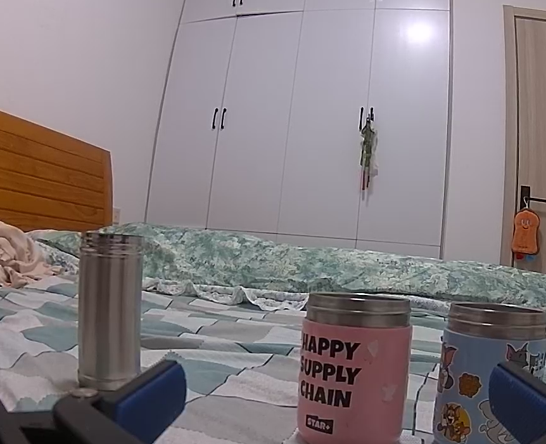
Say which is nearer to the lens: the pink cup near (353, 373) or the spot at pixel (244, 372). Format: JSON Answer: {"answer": "pink cup near (353, 373)"}
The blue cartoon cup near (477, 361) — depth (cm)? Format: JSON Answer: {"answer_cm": 29}
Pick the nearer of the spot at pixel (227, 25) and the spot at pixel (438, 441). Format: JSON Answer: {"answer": "spot at pixel (438, 441)"}
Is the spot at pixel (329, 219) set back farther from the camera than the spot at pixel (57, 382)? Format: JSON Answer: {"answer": true}
